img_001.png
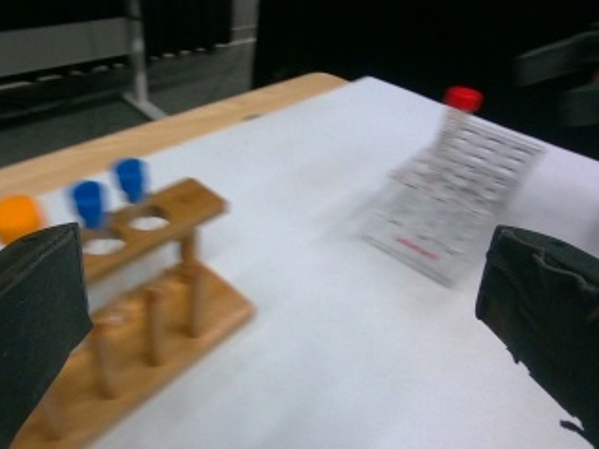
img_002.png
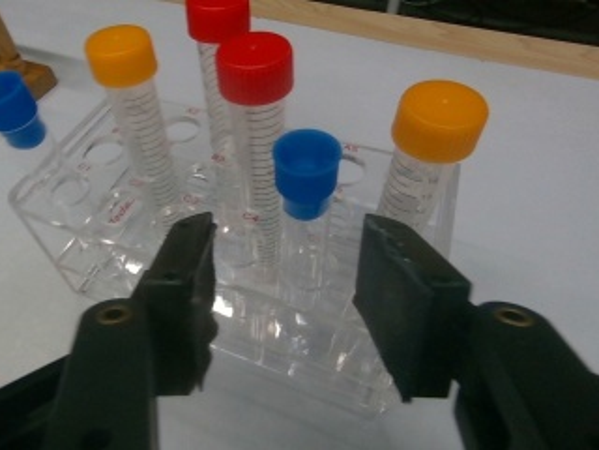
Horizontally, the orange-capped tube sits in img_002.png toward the right.
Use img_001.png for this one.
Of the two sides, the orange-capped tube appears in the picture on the left.
